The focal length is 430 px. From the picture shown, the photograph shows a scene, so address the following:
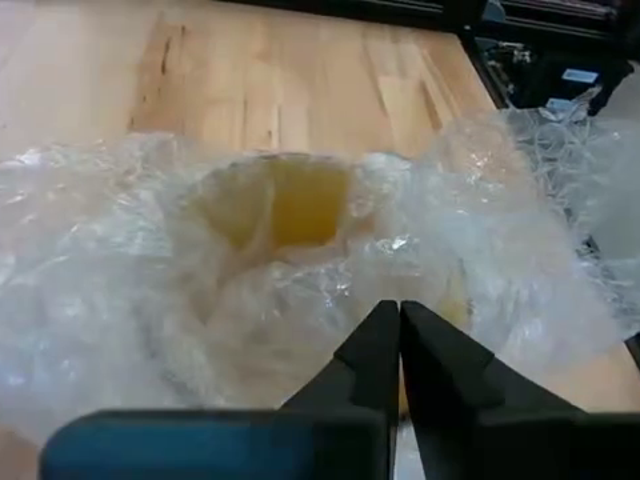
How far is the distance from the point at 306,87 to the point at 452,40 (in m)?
0.224

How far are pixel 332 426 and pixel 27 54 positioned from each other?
1.385 feet

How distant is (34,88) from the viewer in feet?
1.074

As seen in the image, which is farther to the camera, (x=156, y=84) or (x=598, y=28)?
(x=598, y=28)

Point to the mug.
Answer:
(279, 215)

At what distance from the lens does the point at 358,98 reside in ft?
1.239

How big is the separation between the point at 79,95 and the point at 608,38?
0.563m

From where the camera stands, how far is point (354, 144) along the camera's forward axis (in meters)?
0.334

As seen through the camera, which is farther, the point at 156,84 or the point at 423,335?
the point at 156,84

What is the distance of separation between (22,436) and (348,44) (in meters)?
0.410

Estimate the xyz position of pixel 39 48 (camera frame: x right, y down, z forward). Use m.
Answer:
(-0.220, -0.151, 0.360)

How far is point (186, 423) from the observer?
3.5 cm

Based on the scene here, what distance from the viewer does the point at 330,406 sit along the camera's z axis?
5.8 cm

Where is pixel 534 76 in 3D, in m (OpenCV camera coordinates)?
(0.269, -0.206, 0.519)

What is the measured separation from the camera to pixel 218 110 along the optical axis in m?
0.339

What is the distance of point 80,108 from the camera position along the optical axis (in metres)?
0.319

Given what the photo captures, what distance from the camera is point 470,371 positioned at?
6.7cm

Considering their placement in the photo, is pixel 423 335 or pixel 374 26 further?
pixel 374 26
